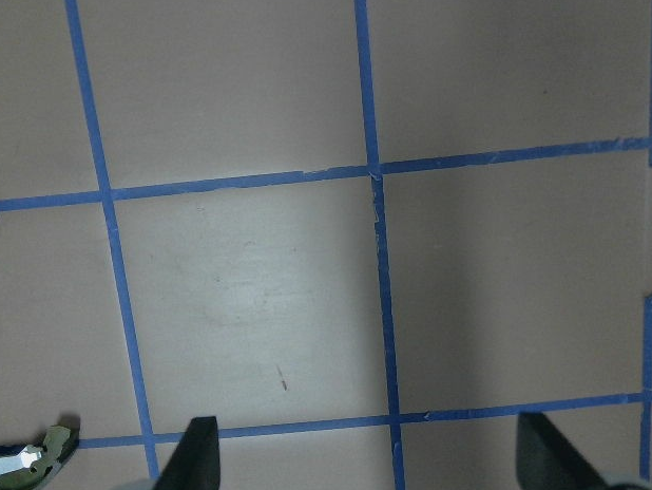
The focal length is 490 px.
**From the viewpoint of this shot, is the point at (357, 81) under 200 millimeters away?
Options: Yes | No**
No

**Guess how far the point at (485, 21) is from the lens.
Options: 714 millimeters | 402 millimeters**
402 millimeters

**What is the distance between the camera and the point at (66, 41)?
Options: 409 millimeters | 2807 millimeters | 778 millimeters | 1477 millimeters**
409 millimeters

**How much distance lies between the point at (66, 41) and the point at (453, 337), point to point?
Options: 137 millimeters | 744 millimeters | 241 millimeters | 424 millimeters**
424 millimeters

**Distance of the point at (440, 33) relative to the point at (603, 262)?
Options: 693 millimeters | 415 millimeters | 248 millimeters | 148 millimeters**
248 millimeters

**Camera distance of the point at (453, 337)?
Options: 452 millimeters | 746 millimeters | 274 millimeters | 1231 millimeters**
452 millimeters

